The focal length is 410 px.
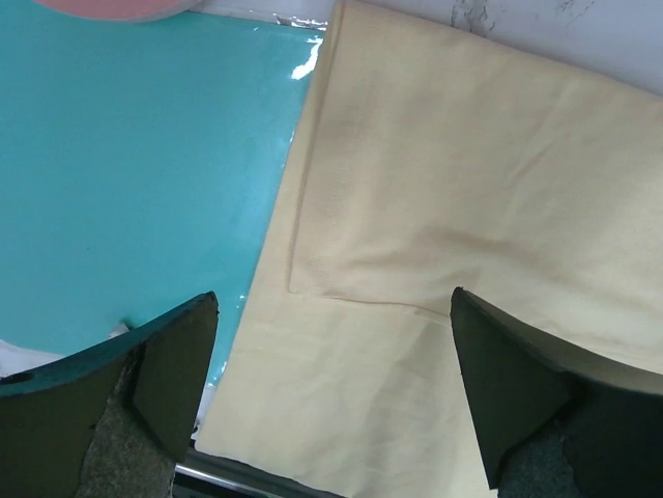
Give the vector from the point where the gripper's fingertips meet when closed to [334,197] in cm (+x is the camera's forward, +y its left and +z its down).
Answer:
(8.9, 0.0, -5.0)

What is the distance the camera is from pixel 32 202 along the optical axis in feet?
0.863

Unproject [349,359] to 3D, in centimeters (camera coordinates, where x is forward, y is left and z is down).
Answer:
(28.8, -0.9, 7.7)

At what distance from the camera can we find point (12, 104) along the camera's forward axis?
0.775 ft

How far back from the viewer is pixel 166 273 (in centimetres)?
27.5

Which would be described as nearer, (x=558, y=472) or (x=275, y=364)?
(x=558, y=472)

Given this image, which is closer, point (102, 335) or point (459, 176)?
point (459, 176)

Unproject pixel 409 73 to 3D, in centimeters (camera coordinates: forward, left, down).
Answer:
(20.4, -3.6, -8.9)

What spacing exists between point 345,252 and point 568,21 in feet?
0.538

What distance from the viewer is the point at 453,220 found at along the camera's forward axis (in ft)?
0.779

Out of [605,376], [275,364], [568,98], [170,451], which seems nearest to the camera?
[605,376]

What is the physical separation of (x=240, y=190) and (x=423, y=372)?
0.578ft

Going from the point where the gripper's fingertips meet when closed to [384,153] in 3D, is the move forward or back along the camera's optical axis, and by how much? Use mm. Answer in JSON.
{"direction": "forward", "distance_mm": 75}

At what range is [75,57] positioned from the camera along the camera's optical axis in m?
0.221

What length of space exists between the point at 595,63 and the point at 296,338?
0.771ft

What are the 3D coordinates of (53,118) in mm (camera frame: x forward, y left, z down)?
(237, 168, -78)

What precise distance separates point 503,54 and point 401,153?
0.068m

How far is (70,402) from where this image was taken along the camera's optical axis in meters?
0.067

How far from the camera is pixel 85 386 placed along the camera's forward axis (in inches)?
2.80

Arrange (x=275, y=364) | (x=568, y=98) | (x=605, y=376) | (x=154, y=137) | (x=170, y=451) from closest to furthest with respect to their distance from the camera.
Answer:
1. (x=605, y=376)
2. (x=170, y=451)
3. (x=568, y=98)
4. (x=154, y=137)
5. (x=275, y=364)

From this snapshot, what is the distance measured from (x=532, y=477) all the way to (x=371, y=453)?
268mm

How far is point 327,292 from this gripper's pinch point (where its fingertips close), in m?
0.118

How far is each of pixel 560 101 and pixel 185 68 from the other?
7.76 inches

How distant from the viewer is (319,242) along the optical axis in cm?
25.2

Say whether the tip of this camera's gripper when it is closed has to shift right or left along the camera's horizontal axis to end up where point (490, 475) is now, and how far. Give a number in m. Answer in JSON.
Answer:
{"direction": "right", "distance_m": 0.044}

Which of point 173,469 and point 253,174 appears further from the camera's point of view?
point 253,174

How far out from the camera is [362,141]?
0.220 m
